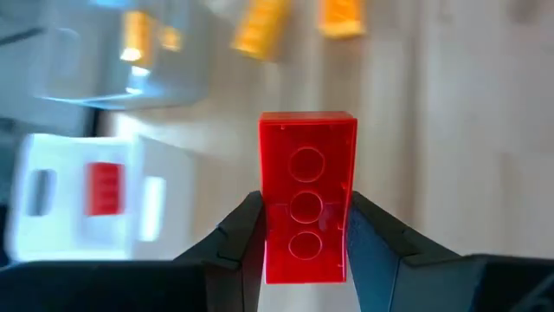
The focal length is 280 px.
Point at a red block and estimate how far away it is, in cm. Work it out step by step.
Location: (306, 139)
Opposite edges: (263, 197), (350, 197)
Size in the image = 350 − 263 = 87 px
Actual size ≈ 2.9 cm
Depth = focal length × actual size / size in the image = 280 × 2.9 / 87 = 9.3 cm
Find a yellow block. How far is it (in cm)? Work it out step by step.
Location: (260, 29)
Opposite edges: (244, 18), (280, 32)
Size in the image = √((280 − 244)² + (32 − 18)²) = 39 px
Actual size ≈ 3.9 cm
Depth = focal length × actual size / size in the image = 280 × 3.9 / 39 = 28.0 cm
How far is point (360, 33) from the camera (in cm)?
24.5
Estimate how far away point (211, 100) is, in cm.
31.4
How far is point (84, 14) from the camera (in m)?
0.361
